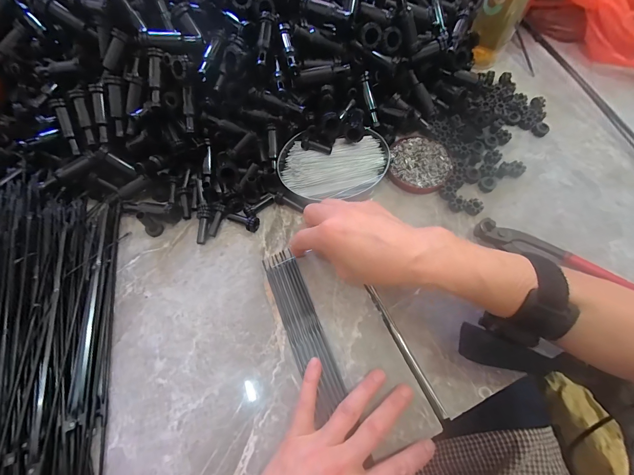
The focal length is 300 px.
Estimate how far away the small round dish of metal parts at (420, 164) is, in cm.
38.0
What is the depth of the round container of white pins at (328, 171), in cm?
37.3
